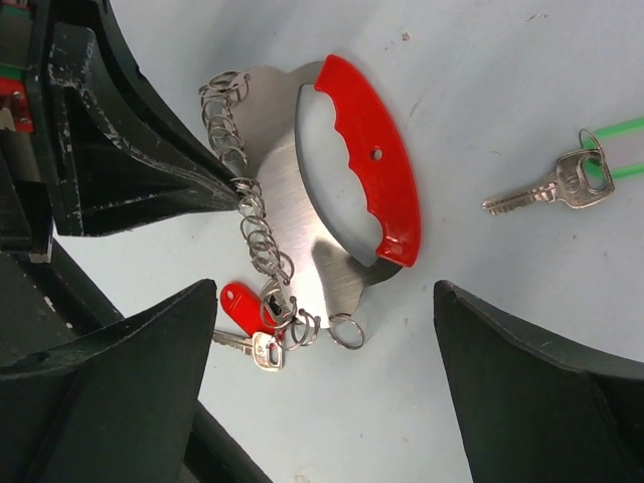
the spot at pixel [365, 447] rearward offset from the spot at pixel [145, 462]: 13 cm.
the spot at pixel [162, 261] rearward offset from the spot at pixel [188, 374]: 14 cm.
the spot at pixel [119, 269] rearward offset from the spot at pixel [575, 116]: 10 cm.
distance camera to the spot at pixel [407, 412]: 21 cm.
